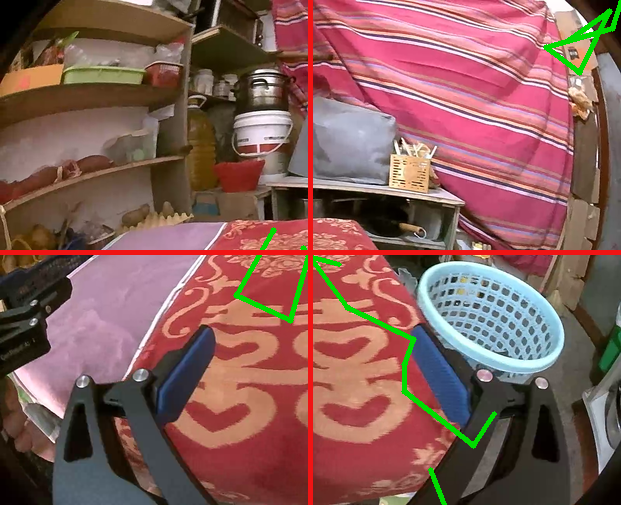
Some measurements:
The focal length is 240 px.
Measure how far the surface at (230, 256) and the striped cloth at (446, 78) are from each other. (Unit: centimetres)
Approx. 128.2cm.
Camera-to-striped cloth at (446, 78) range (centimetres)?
Approx. 81.2cm.
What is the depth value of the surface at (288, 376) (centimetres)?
Approx. 19.6cm.
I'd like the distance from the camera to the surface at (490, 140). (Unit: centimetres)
Approx. 85.9cm.
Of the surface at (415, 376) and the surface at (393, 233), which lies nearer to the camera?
The surface at (415, 376).
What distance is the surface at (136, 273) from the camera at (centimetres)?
Approx. 36.2cm.
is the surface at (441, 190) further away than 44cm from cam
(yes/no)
Yes.
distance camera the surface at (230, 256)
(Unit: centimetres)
Approx. 43.2cm.
